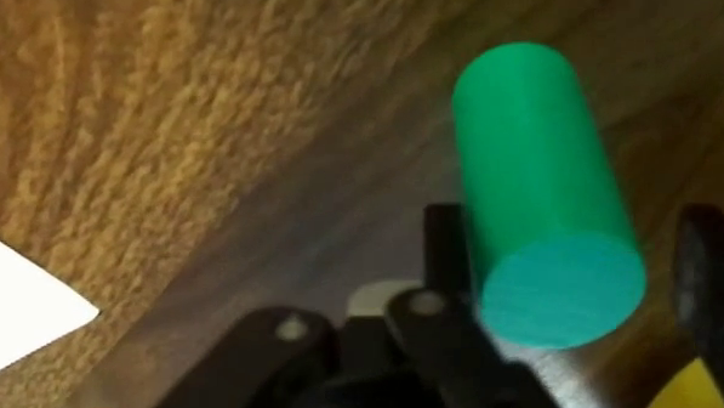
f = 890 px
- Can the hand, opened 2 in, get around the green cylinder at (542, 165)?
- Yes.
